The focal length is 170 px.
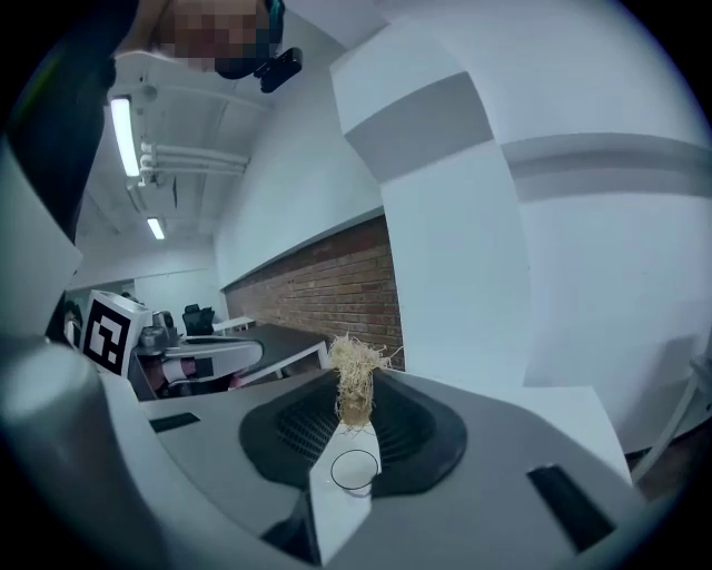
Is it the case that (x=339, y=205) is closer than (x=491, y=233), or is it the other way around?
(x=491, y=233)

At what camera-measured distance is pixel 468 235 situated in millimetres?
402

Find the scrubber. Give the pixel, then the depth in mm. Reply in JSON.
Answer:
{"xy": [355, 384], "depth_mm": 97}

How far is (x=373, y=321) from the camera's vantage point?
899 mm

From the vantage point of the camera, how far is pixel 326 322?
1149 mm

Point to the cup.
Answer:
(355, 470)

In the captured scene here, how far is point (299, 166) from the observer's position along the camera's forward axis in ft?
2.902

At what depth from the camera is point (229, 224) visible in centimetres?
204.5

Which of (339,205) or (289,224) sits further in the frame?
(289,224)

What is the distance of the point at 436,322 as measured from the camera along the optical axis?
0.499 meters

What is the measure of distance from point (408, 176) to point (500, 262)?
379 millimetres

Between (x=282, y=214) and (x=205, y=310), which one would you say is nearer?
(x=282, y=214)

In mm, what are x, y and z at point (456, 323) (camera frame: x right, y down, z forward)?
(289, 107, 458)

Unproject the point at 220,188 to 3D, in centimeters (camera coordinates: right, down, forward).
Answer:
(-231.6, -164.4, 207.0)

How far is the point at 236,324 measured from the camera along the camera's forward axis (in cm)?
208.9

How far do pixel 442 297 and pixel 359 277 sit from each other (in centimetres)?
50.7

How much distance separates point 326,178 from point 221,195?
114.26 inches

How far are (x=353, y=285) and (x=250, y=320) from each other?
207.9 centimetres

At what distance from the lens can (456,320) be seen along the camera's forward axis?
458 millimetres
